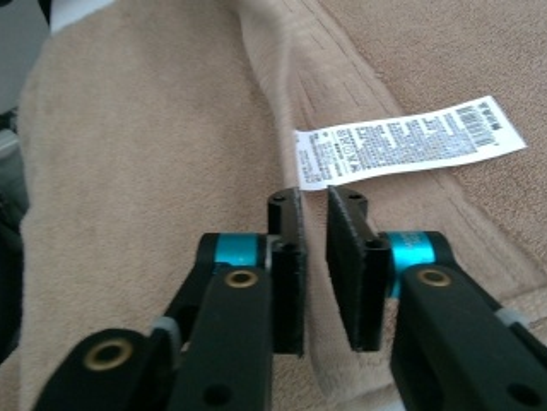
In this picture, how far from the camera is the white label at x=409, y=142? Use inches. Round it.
Estimated at 7 inches.
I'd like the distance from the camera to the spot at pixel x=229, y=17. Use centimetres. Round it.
Around 27 centimetres.
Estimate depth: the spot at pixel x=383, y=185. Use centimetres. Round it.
Around 16 centimetres.
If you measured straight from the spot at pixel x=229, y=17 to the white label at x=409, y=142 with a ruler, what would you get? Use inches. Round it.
Best guess: 7 inches.
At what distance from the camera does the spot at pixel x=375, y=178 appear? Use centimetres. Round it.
Estimated at 16 centimetres.
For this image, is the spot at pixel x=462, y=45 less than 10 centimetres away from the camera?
no
